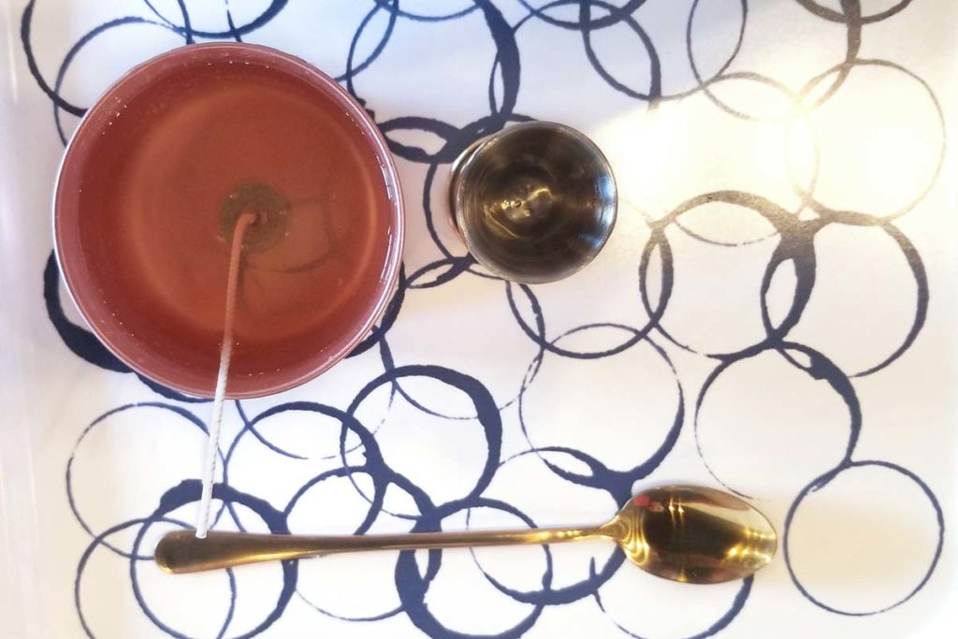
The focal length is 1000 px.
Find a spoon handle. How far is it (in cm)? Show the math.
Location: (307, 545)
Endpoints: (157, 553), (602, 533)
Size in pixels = √((602 − 157)² + (553 − 533)²) = 445 px
True size ≈ 10.4 cm
Distance from the camera = focal length × true size ÷ size in pixels = 1000 × 10.4 ÷ 445 = 23.4 cm
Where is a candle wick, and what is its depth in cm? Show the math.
Location: (223, 375)
Endpoints: (199, 536), (242, 214)
Size in pixels = √((242 − 199)² + (536 − 214)²) = 325 px
True size ≈ 7.2 cm
Distance from the camera = focal length × true size ÷ size in pixels = 1000 × 7.2 ÷ 325 = 22.2 cm
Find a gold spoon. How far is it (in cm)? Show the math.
Location: (638, 529)
Endpoints: (154, 553), (772, 533)
Size in pixels = √((772 − 154)² + (553 − 533)²) = 618 px
True size ≈ 14.6 cm
Distance from the camera = focal length × true size ÷ size in pixels = 1000 × 14.6 ÷ 618 = 23.6 cm
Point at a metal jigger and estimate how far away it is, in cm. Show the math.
Location: (533, 202)
Endpoints: (449, 196), (616, 206)
Size in pixels = √((616 − 449)² + (206 − 196)²) = 167 px
True size ≈ 3.7 cm
Distance from the camera = focal length × true size ÷ size in pixels = 1000 × 3.7 ÷ 167 = 22.2 cm
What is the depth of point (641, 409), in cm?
24.0
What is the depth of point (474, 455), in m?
0.239
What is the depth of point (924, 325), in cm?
24.0
